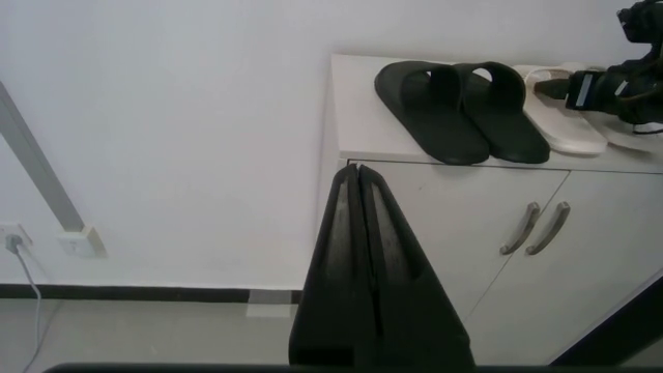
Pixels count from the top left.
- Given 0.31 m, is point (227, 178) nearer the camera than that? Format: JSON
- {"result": false}
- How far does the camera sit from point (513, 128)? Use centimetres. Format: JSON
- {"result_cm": 39.6}
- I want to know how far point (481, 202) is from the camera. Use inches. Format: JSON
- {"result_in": 16.3}
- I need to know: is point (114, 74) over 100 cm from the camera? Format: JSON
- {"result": false}
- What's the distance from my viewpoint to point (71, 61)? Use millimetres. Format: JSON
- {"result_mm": 580}
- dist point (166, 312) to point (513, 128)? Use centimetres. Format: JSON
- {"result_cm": 104.0}
